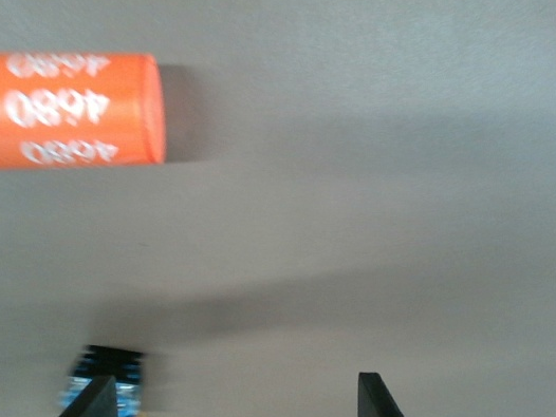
Prompt: Depth reading at the point at (219, 182)? [millimetres]
Response: Depth: 210 millimeters.

Prompt: Can you tell how far the point at (41, 183) is from the camera? [millimetres]
Response: The camera is 196 millimeters from the point at (41, 183).

Prompt: Camera-to-point at (293, 396) range? [millimetres]
Response: That's 249 millimeters.

Prompt: Say the depth of the point at (171, 414). [millimetres]
Response: It's 238 millimeters away.

Prompt: How much distance lies between the point at (171, 414) and the point at (259, 396), point to point? [millimetres]
Response: roughly 54 millimeters

Prompt: Please estimate how far the point at (293, 396) lies from the point at (156, 256). [millimetres]
Response: Best guess: 123 millimeters.

Prompt: How much is the distance from the point at (219, 182) to the point at (41, 183)? [millimetres]
Response: That's roughly 86 millimeters.

